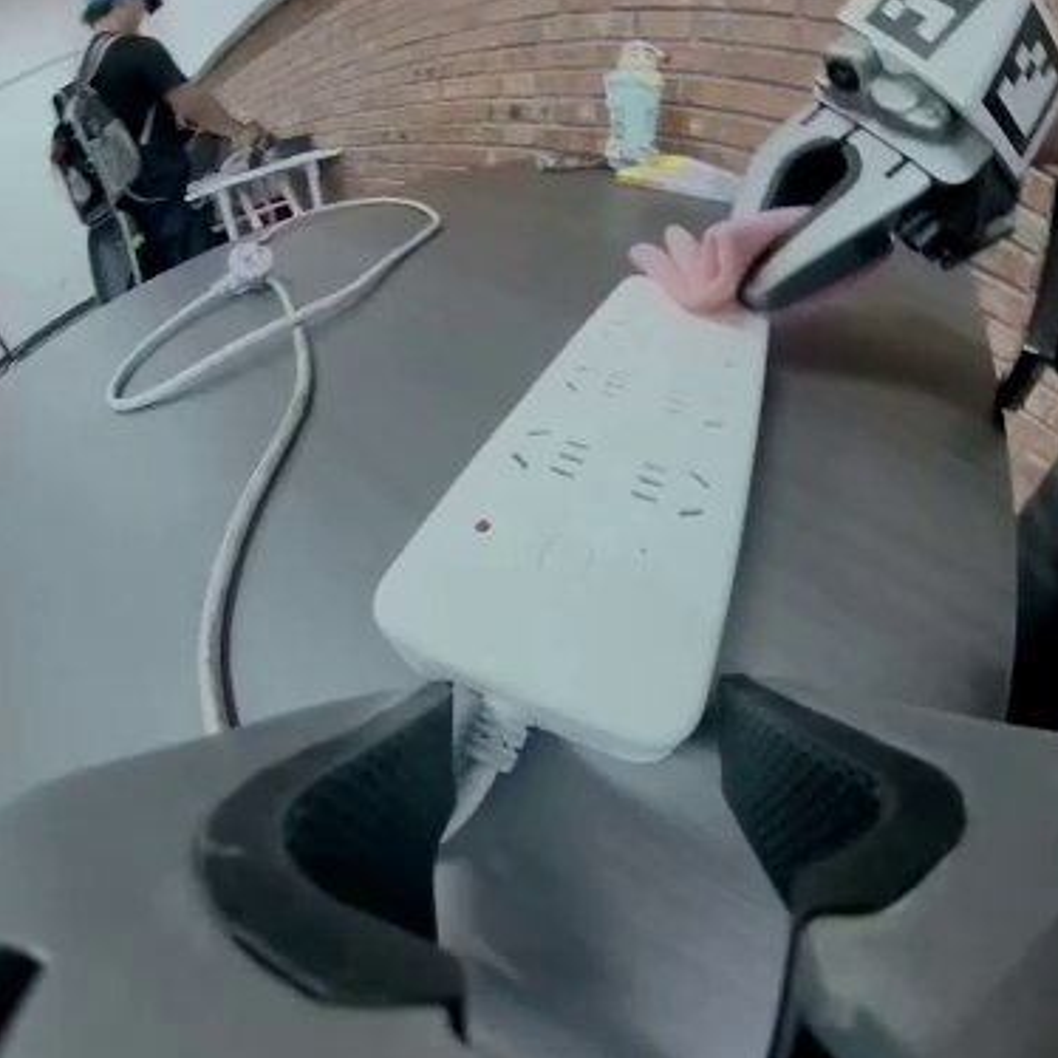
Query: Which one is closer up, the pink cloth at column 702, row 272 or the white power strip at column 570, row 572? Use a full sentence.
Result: Between the pink cloth at column 702, row 272 and the white power strip at column 570, row 572, the one more in the foreground is the white power strip.
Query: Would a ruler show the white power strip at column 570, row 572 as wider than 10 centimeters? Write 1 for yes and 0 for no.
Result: 0
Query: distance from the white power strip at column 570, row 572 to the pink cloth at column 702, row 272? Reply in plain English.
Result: Straight-line distance, the white power strip at column 570, row 572 to the pink cloth at column 702, row 272: 16.3 centimeters.
